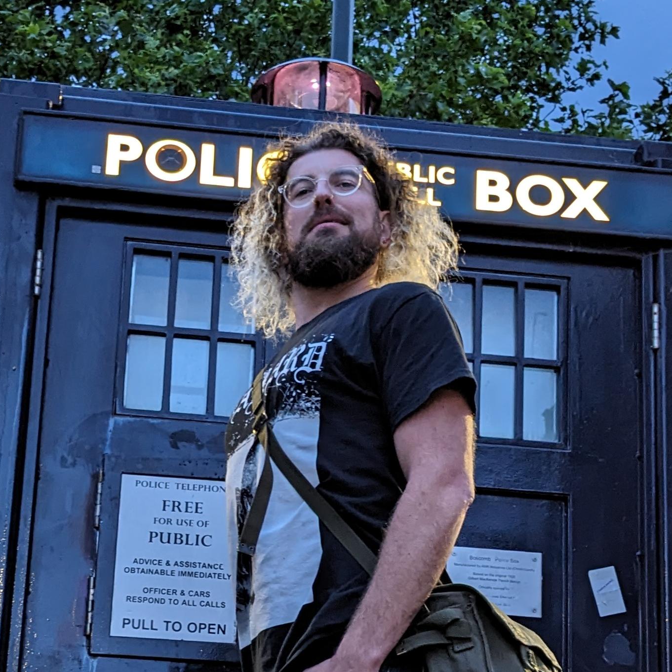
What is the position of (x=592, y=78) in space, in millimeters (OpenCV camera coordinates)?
(2471, -2480, 13652)

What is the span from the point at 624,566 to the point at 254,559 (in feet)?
6.42

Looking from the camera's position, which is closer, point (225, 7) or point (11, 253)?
point (11, 253)

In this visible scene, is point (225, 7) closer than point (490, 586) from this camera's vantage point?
No

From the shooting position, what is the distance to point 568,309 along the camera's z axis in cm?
425

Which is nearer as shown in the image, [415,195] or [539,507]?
[415,195]

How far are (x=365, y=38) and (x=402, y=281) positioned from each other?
1068cm

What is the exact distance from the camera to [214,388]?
4056 mm

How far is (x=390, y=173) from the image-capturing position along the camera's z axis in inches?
113

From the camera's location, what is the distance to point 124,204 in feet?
13.4

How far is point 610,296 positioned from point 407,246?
152 cm

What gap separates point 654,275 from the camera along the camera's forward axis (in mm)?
4269

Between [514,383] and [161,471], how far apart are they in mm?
1074

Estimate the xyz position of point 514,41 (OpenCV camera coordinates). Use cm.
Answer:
(167, -275, 1325)

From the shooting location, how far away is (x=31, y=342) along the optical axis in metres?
3.94

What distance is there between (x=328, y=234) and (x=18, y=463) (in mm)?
1597

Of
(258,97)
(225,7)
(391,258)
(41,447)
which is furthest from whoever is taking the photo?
(225,7)

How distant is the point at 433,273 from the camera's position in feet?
10.3

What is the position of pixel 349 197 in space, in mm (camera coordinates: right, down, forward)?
(26, -259, 2658)

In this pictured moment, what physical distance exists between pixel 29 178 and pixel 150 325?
54 cm

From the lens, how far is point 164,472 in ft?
12.8

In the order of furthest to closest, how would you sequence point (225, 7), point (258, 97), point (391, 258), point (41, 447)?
point (225, 7) → point (258, 97) → point (41, 447) → point (391, 258)

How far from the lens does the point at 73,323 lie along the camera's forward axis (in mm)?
3993
